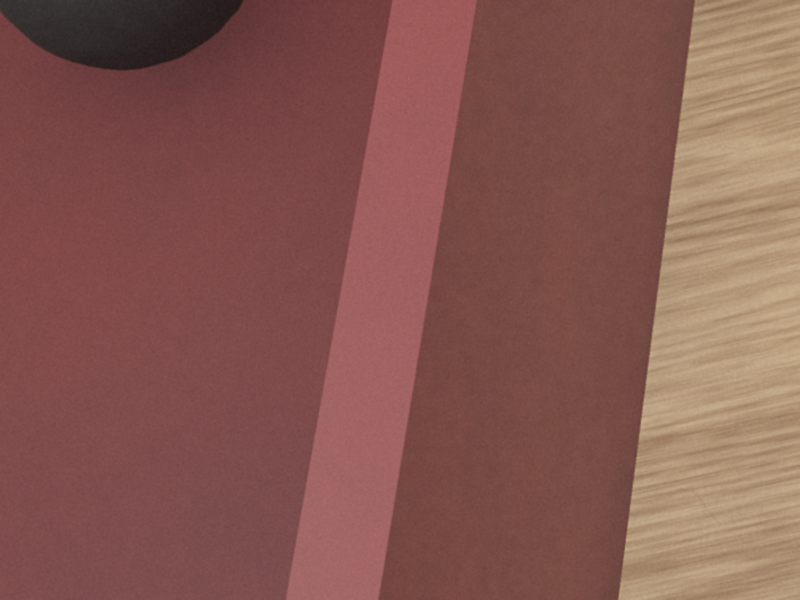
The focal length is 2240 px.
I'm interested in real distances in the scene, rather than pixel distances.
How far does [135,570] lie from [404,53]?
0.646 ft

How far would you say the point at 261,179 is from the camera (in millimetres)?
511

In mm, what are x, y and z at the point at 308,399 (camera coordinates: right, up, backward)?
(-20, -22, -488)

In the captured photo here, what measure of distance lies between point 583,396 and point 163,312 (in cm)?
12.9

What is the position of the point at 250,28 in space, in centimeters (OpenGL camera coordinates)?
(-3.5, 6.4, -52.6)

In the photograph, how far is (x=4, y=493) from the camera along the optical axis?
1.633 feet

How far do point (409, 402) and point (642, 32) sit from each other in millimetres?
166

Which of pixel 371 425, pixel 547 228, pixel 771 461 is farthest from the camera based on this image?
pixel 771 461

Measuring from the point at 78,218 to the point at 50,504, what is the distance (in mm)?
69

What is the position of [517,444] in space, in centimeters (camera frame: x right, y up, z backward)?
(1.9, -2.3, -36.2)

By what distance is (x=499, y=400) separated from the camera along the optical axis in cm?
34.8

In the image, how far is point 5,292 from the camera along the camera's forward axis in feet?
1.694

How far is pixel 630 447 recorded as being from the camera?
18.13 inches

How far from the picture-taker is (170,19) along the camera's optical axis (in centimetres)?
48.8

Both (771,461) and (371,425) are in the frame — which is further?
(771,461)

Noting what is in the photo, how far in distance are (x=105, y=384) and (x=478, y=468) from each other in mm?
181

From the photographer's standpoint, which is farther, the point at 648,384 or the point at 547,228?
the point at 648,384

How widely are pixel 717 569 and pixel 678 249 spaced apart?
71 mm

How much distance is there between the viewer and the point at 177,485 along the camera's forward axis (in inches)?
19.21

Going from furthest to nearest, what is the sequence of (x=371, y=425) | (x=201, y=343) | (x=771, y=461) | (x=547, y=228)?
(x=201, y=343), (x=771, y=461), (x=547, y=228), (x=371, y=425)

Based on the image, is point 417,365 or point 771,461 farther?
point 771,461

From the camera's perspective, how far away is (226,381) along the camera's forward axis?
0.494 metres

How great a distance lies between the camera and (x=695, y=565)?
457 mm
